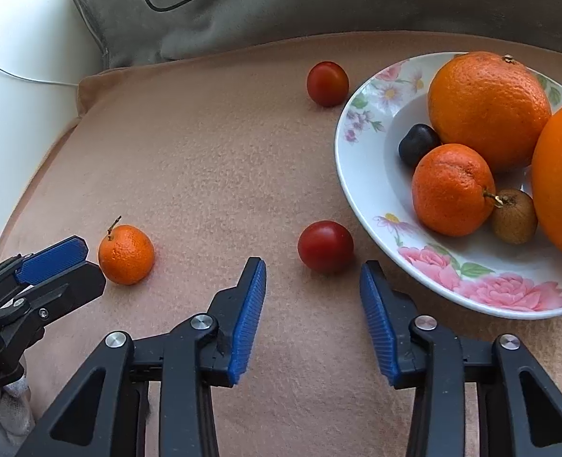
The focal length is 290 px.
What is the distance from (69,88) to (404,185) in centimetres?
47.1

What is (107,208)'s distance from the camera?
8.59 inches

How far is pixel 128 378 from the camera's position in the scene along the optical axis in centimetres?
6.3

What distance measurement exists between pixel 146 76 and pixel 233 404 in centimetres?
38.1

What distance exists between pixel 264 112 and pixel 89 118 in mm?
302

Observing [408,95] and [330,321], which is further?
[408,95]

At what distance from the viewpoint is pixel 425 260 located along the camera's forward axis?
0.326ft

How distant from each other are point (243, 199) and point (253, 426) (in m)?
0.127

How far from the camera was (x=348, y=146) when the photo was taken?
13.6 centimetres

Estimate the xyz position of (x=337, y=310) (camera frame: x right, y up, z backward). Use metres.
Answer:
(0.025, -0.037, -0.126)

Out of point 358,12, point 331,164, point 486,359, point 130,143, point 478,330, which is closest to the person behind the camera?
point 486,359

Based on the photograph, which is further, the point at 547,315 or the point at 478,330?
the point at 478,330

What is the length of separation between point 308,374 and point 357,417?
0.094 ft

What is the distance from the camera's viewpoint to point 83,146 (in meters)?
0.299

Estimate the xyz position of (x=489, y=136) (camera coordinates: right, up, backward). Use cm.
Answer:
(9.2, 3.8, -10.1)

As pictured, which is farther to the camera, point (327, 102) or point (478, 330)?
point (327, 102)

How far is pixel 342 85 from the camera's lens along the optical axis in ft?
0.601

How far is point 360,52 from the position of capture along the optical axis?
21.0 centimetres

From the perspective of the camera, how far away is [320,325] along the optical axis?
124 mm

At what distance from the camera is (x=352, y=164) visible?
0.425 feet

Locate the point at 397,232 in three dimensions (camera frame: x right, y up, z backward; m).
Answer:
(0.046, -0.002, -0.110)

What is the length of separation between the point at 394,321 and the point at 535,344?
0.079 metres

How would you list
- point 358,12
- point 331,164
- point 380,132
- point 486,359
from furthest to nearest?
point 358,12 > point 331,164 > point 380,132 > point 486,359
